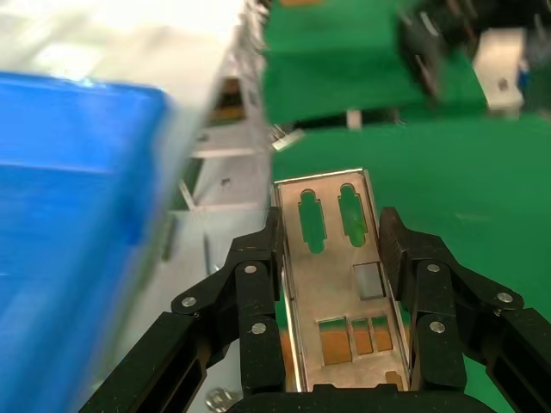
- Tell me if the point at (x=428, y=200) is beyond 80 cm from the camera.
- No.
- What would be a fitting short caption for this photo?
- Robot gripper holding a metal plate
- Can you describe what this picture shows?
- A black two-fingered gripper holds a thin metal plate with cut-out slots above a green surface, with a blue plastic bin on the left.
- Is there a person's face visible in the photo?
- No
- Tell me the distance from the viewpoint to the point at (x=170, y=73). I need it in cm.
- Approx. 39.6 cm.
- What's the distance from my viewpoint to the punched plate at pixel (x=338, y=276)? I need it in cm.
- Approx. 15.7 cm.
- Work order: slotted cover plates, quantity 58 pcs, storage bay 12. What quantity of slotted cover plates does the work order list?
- 58 pcs
